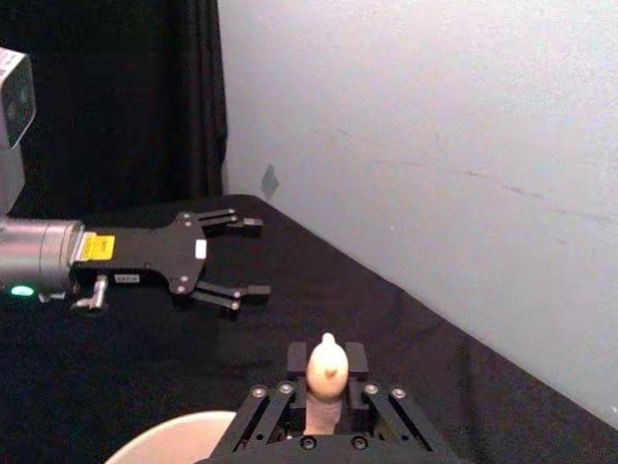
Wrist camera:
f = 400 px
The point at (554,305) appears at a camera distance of 37.2 cm.
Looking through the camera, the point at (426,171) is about 46.6 cm away.
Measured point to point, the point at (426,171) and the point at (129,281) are 33.9 cm apart.
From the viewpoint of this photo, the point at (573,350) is 36.5 cm away.
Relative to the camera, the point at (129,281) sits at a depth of 30.6 cm.
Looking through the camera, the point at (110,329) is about 42.4 cm away.
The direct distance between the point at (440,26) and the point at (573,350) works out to 34.8 cm.
